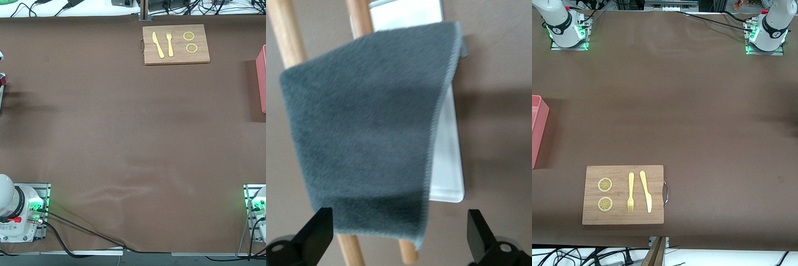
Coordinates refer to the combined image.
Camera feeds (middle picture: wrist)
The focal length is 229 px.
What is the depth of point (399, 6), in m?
0.237
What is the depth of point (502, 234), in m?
0.279
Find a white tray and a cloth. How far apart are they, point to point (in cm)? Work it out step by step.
White tray: pixel (448, 160), depth ≈ 27.1 cm
Cloth: pixel (367, 125), depth ≈ 15.7 cm
Offset in the image plane ≈ 8.4 cm
Depth offset = 27.1 - 15.7 = 11.4 cm
Straight-line distance = sqrt(offset in the image plane^2 + depth offset^2) = sqrt(8.4^2 + 11.4^2) = 14.2 cm
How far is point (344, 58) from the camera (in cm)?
14.6
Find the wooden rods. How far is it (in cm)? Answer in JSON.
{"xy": [280, 24], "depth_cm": 14.3}
